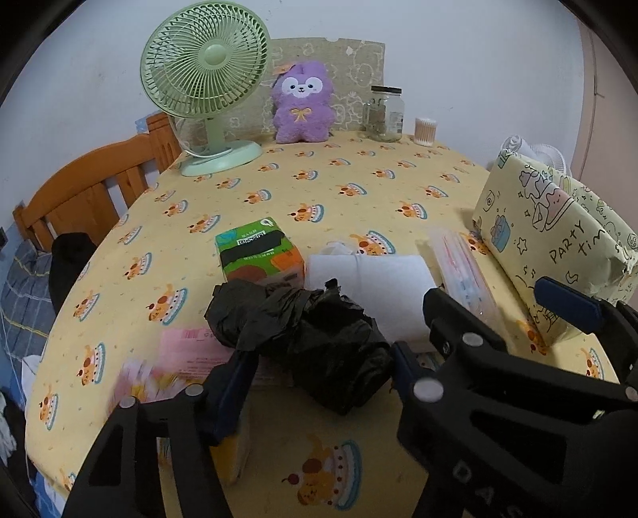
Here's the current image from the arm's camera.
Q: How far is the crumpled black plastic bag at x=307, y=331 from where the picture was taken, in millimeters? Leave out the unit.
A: 101
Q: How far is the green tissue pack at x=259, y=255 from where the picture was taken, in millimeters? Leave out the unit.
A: 152
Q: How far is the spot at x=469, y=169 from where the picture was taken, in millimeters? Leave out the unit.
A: 394
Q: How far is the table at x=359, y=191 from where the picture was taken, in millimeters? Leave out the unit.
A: 290
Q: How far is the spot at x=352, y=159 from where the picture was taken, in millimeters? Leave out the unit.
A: 387
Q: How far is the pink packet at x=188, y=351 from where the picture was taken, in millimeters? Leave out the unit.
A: 129
